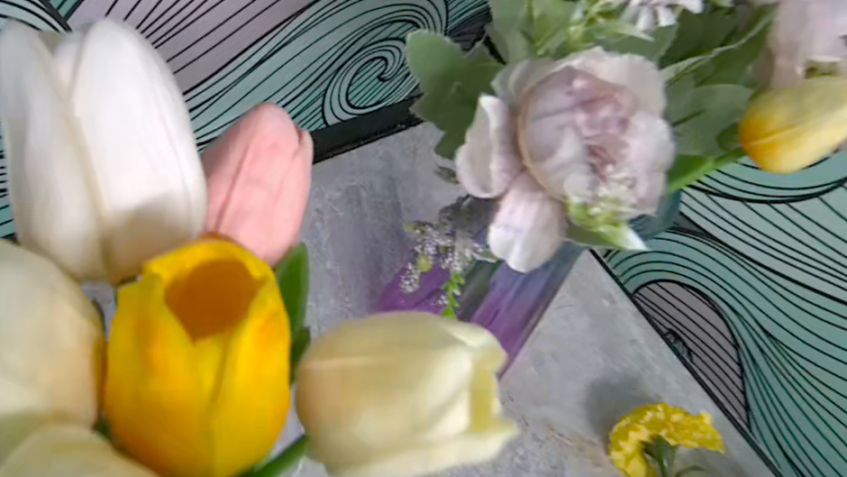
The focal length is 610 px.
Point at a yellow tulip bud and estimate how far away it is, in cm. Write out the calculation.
Pixel: (798, 121)
Opposite edges: (795, 85), (816, 160)
Span in the image = sqrt((816 - 795)^2 + (160 - 85)^2) = 78 px
Real span: about 3.0 cm
Depth = focal length * real span / span in the image = 610 * 3.0 / 78 = 23.5 cm
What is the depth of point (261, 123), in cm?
13.4
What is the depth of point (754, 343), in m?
0.556
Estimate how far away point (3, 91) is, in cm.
9.7
